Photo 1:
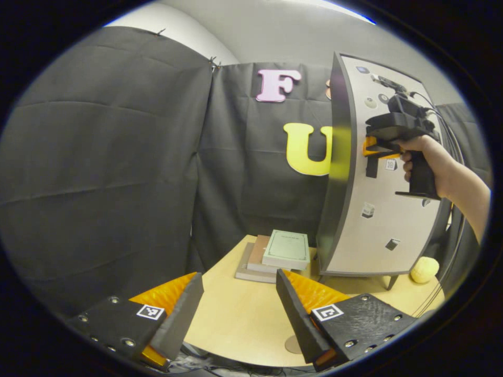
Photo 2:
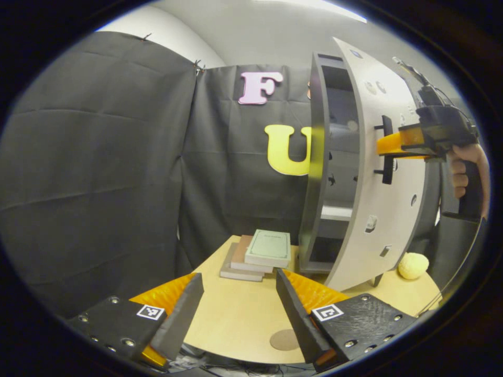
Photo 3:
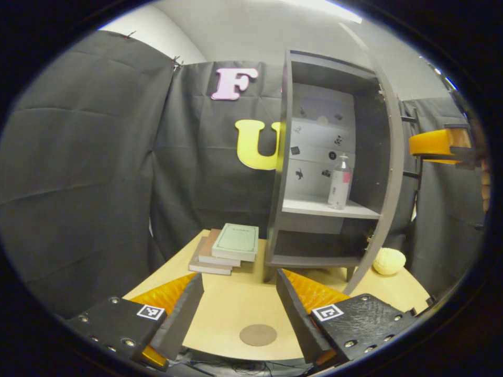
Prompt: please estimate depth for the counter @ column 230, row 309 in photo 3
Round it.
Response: Roughly 40 cm from the viewpoint.

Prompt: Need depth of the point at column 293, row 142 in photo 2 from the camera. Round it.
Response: Close to 92 cm.

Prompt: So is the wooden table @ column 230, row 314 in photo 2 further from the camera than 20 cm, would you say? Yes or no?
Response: yes

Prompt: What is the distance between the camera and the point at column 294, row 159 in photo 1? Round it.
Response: Looks like 90 cm.

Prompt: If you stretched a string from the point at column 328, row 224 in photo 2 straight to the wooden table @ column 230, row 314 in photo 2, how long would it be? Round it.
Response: roughly 60 cm

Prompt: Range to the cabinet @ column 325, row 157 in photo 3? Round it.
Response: Estimated at 74 cm.

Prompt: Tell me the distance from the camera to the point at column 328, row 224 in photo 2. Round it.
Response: I'd estimate 72 cm.

